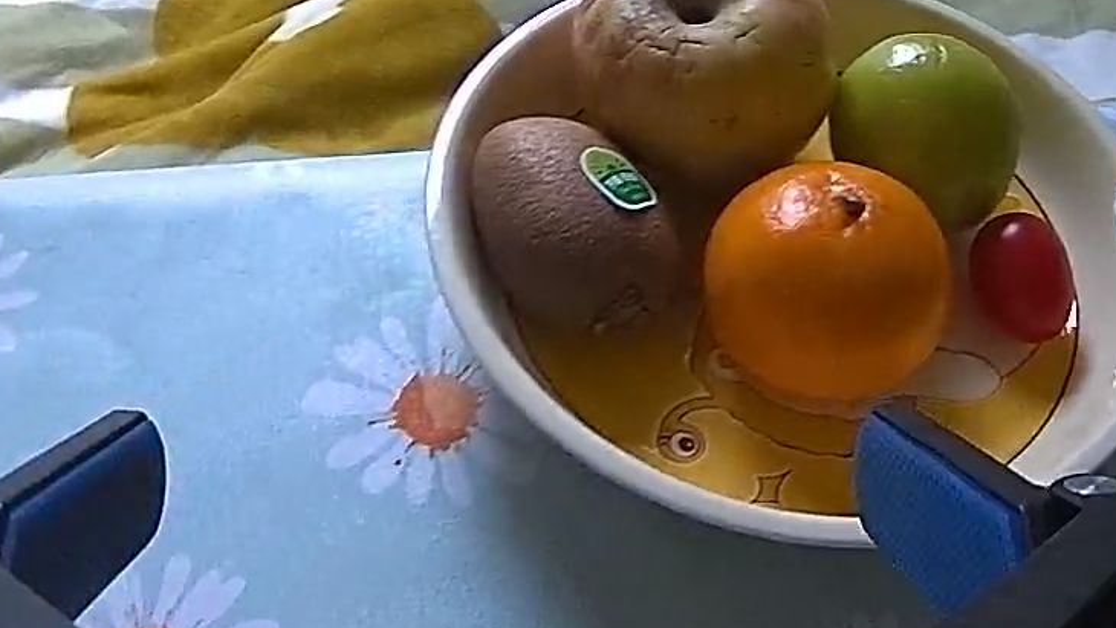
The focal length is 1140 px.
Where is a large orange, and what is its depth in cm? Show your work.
Position in the image: (827, 266)
Edges: (703, 281), (951, 281)
Size in the image = 951 - 703 = 248 px
Physical size: about 5.8 cm
Distance = focal length * physical size / size in the image = 1140 * 5.8 / 248 = 26.7 cm
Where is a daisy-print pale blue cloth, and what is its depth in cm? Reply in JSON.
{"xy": [369, 543], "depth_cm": 25.0}
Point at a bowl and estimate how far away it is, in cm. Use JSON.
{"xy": [674, 431], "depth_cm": 26.4}
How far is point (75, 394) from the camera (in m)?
0.276
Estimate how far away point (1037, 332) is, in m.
0.270
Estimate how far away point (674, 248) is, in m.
0.273
